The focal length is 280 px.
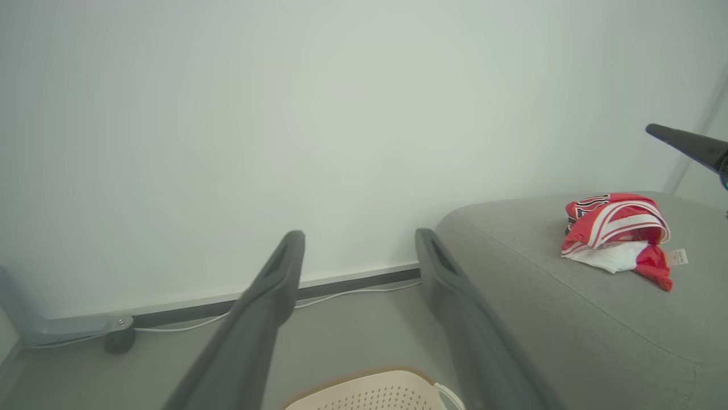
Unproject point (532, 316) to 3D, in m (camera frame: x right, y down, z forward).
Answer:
(0.290, 0.172, 0.480)

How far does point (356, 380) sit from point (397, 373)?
0.07 meters

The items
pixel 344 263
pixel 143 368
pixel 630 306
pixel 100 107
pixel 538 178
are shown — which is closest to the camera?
pixel 630 306

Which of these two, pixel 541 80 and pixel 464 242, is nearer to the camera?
pixel 464 242

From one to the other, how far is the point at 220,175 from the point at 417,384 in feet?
1.84

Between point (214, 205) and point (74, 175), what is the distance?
0.796ft

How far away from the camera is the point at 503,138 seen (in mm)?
823

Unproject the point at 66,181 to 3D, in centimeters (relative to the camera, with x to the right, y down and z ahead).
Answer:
(-55.4, -6.7, 47.4)

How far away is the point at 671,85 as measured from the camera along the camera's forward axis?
3.336ft

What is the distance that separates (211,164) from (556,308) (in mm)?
692

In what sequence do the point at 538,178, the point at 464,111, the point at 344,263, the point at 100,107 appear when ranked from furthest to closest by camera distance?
the point at 538,178, the point at 344,263, the point at 464,111, the point at 100,107

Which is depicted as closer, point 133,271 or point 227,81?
point 227,81

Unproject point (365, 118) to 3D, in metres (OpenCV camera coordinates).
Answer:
(-0.004, -0.231, 0.641)

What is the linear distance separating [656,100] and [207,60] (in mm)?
1531

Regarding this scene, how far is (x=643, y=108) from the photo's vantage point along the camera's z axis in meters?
1.01

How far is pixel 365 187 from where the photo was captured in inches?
28.72

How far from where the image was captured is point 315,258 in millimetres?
773

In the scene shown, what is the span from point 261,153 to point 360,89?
0.842 feet

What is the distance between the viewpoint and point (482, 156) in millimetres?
826

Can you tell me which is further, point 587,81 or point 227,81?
point 587,81

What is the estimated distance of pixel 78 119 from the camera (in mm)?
443

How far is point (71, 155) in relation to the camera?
1.513 ft

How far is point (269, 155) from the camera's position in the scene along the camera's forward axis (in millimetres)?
599
